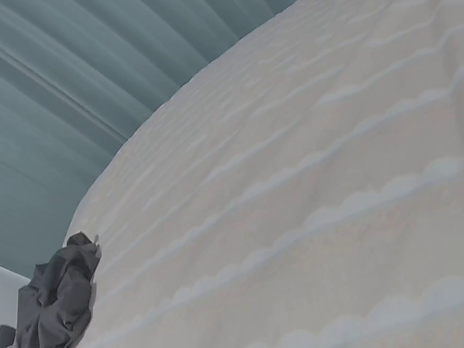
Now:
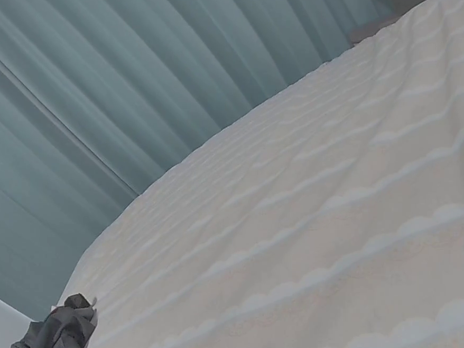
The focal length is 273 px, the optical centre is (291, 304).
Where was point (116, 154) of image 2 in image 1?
[102, 102]
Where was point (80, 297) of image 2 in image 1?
[82, 235]
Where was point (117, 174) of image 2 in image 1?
[108, 124]
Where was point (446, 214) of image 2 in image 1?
[430, 95]
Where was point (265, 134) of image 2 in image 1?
[256, 58]
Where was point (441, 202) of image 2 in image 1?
[424, 87]
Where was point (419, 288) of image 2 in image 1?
[405, 151]
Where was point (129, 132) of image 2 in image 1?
[114, 78]
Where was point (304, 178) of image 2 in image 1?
[296, 85]
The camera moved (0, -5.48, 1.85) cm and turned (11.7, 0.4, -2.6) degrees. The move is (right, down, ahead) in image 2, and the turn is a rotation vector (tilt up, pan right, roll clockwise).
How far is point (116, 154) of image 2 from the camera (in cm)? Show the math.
In image 1: (102, 102)
Lens distortion: too large to triangulate
Estimated depth ~ 116.1 cm
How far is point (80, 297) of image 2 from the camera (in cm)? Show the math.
In image 1: (82, 235)
Lens distortion: too large to triangulate
Estimated depth ~ 53.9 cm
